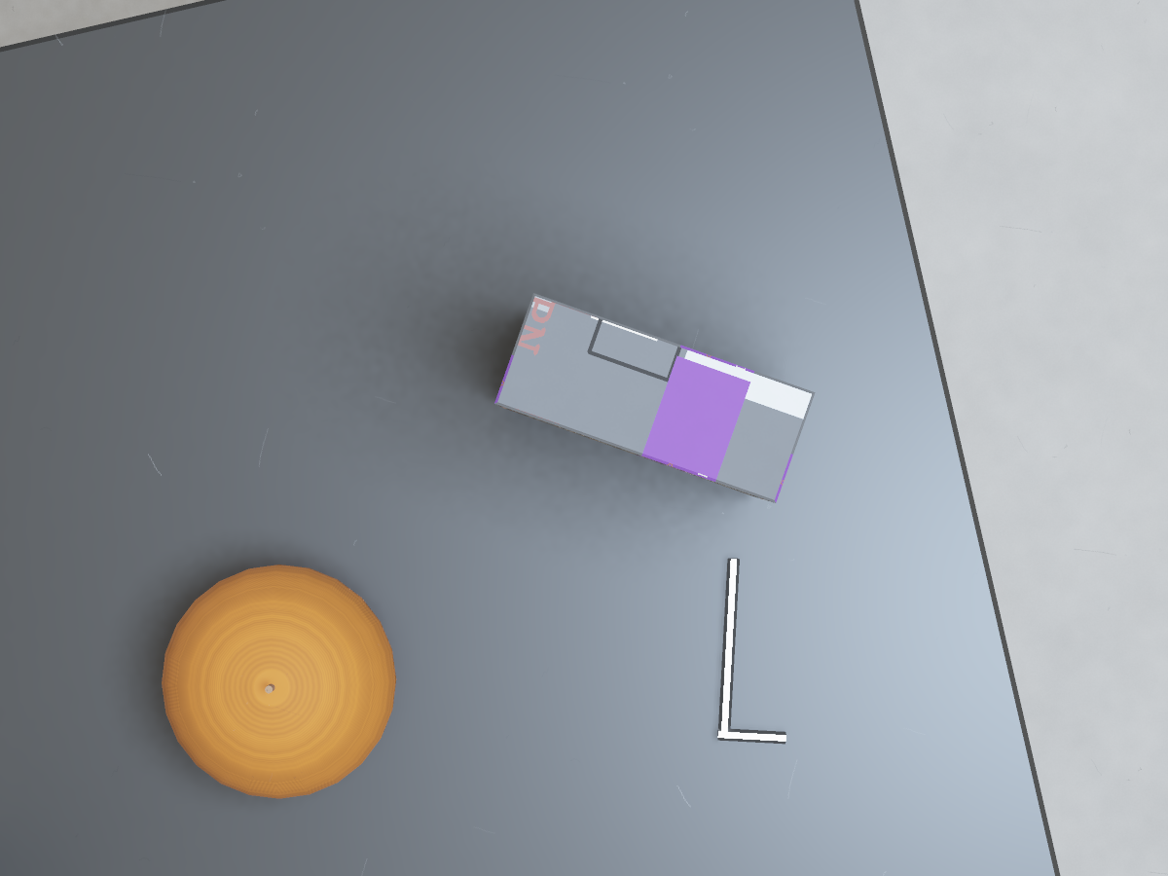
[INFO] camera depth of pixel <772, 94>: 1.40 meters.
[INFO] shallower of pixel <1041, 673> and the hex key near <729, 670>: The hex key near <729, 670>.
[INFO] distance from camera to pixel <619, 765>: 1.40 meters.
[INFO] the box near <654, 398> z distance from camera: 1.24 meters.
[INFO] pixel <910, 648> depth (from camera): 1.40 meters.
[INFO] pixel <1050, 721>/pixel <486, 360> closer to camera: Pixel <486, 360>.
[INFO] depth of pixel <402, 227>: 1.40 meters.
